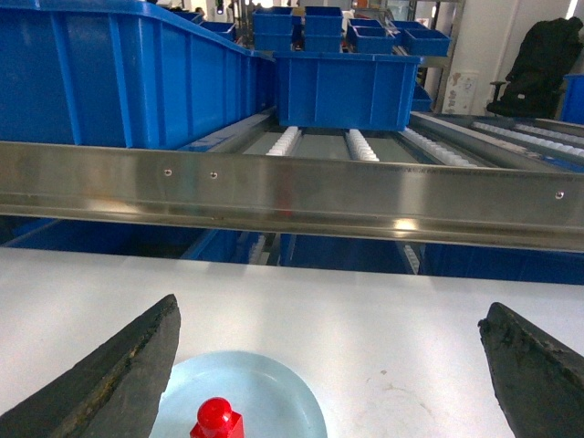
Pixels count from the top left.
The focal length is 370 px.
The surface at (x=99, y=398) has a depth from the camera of 6.5 cm.
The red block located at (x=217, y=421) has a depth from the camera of 27.3 cm.
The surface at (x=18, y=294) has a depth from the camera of 47.1 cm.
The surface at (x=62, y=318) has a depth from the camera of 43.8 cm.
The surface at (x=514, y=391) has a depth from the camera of 8.7 cm.
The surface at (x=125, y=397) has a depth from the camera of 7.3 cm.
